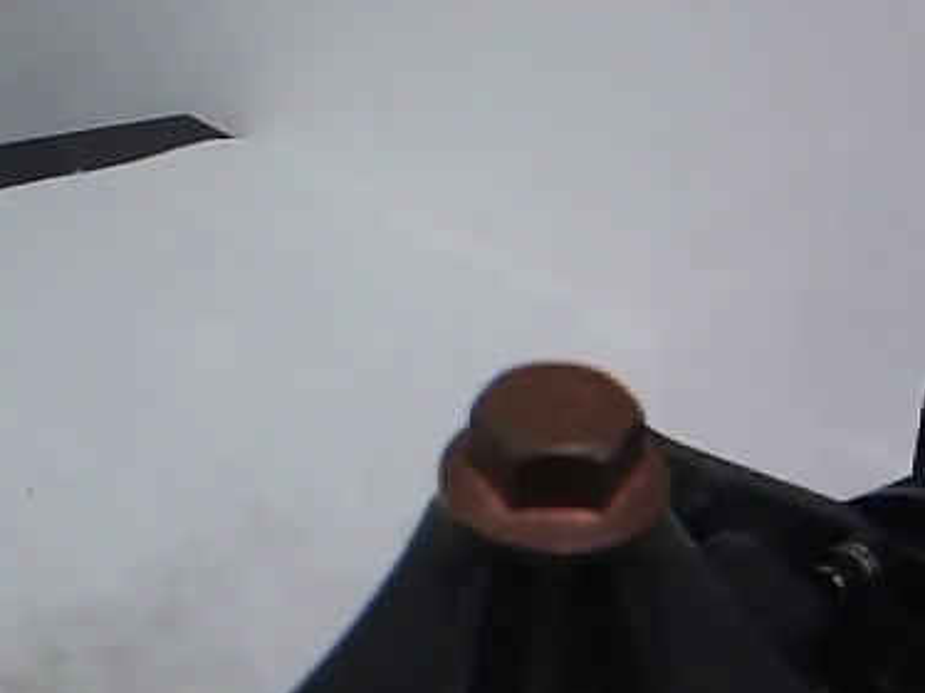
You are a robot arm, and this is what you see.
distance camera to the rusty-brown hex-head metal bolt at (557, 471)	9.8 cm
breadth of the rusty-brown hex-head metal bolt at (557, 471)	1.9 cm
